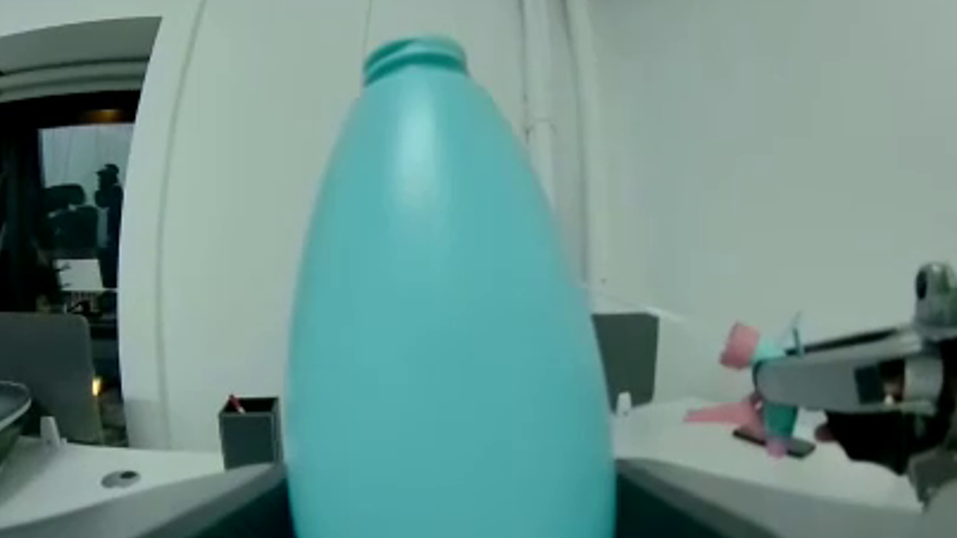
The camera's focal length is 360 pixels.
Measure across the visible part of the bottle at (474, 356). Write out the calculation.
Physical size ≈ 5.8 cm
Edge pixels: (289, 372), (595, 347)
Size in pixels = √((595 − 289)² + (372 − 347)²) = 307 px
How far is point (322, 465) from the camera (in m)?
0.056
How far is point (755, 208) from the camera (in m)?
0.689
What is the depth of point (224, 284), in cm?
76.2
